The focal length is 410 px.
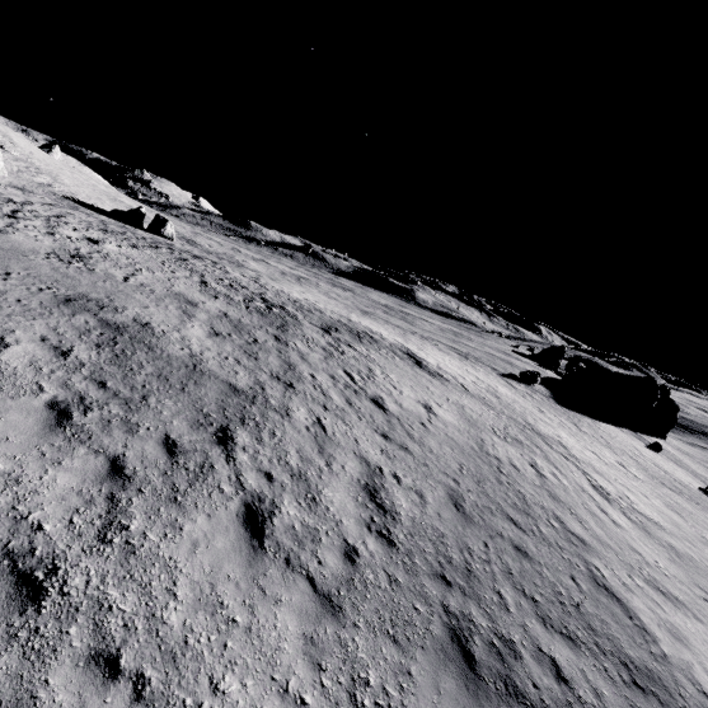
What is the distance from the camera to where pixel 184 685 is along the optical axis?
4845 mm

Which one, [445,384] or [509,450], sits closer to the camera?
[509,450]

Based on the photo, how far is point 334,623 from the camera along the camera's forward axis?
6.40 metres

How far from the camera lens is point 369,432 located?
12423 mm

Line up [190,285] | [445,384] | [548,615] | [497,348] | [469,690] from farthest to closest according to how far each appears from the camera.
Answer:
[497,348] → [445,384] → [190,285] → [548,615] → [469,690]

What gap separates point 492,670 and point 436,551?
235 cm

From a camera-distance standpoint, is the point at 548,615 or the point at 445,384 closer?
the point at 548,615

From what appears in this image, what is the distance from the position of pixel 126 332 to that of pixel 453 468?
10365 mm

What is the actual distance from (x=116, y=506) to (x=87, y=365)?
169 inches

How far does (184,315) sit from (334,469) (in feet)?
29.1

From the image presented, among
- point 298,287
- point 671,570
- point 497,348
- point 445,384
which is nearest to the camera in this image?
point 671,570

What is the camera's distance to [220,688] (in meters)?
4.99

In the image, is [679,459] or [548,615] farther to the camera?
[679,459]

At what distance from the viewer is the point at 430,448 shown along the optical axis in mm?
13276

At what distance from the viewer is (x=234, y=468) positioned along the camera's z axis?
8332mm

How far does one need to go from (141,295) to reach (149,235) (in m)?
25.7

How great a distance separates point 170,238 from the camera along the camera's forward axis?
138 ft

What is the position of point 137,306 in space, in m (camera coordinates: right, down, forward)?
(-7.21, -1.57, 13.90)

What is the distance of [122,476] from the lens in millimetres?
7081

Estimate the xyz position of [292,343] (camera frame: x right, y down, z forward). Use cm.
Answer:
(-257, -43, 1747)

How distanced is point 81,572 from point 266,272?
167 ft

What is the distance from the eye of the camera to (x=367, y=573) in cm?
753

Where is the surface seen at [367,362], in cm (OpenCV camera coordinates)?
(71, 43, 1952)
